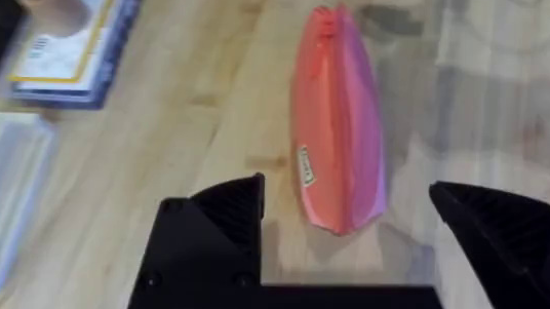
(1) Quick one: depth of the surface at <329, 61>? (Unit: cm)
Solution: 33.6 centimeters
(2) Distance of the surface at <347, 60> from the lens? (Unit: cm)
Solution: 33.8 centimeters
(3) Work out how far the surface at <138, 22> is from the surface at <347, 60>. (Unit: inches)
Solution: 12.5 inches
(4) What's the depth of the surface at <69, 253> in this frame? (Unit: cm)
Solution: 38.6 centimeters
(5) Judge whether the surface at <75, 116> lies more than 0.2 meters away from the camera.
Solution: Yes
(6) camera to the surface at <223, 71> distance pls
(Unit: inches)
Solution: 18.2 inches
